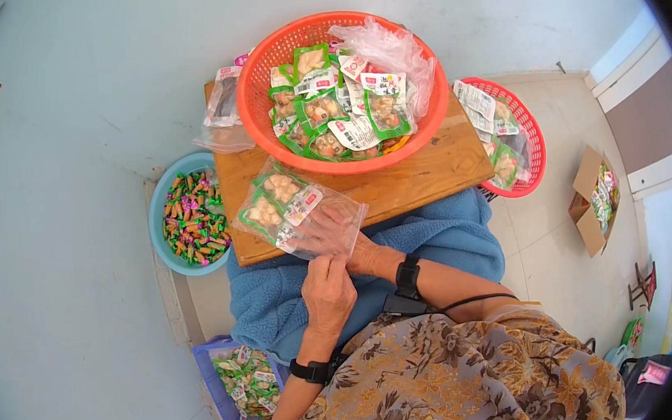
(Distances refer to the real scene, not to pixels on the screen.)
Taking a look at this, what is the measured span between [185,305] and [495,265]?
1.166 m

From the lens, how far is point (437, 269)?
1.207 feet

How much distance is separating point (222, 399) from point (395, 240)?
970 mm

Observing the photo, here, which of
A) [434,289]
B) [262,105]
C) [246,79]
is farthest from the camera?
[262,105]

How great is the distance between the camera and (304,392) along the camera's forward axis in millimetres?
315

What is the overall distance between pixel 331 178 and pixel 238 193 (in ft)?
0.659

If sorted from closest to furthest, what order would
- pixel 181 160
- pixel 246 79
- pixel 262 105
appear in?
pixel 246 79, pixel 262 105, pixel 181 160

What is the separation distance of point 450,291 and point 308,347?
0.772ft

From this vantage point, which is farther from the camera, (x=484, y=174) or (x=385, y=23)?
(x=484, y=174)

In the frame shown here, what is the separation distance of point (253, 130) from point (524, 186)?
734 mm

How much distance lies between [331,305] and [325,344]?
0.071m

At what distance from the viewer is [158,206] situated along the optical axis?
89.4 centimetres

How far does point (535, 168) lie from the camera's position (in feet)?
1.999

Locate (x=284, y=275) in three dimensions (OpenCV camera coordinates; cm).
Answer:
(-10.4, 13.5, 50.0)

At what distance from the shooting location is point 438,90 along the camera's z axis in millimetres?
397

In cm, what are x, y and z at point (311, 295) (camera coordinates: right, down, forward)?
(-3.5, 12.8, 36.3)

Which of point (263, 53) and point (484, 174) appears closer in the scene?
point (263, 53)

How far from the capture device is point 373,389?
0.251m

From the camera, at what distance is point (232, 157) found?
1.715 feet

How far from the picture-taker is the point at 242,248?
1.591 ft

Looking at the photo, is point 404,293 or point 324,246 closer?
point 404,293

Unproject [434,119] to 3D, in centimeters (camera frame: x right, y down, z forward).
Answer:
(16.6, -14.9, 37.9)

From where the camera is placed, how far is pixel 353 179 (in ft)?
1.664
